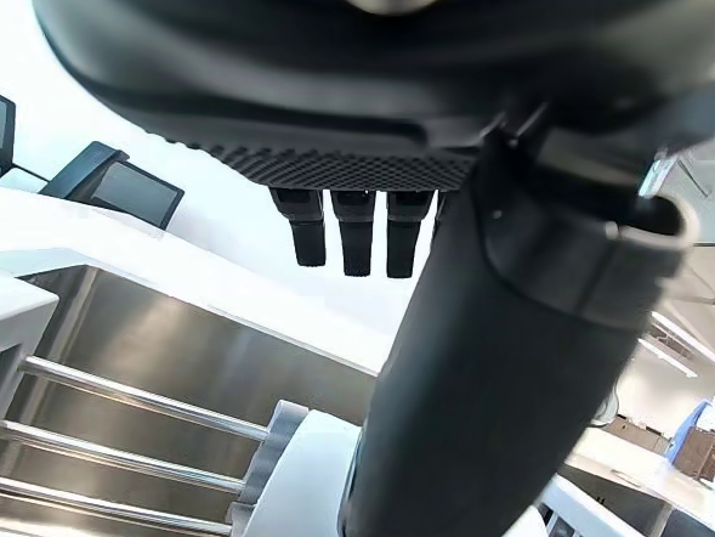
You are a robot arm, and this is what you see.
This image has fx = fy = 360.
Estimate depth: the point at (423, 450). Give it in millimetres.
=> around 60 millimetres
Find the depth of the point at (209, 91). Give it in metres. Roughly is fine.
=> around 0.05 metres
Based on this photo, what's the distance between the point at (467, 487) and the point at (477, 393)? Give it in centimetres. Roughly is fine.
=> around 2 centimetres
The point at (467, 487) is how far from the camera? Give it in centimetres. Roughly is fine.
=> around 6 centimetres
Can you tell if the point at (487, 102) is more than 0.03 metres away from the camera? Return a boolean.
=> true
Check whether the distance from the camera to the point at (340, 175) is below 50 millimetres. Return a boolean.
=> false
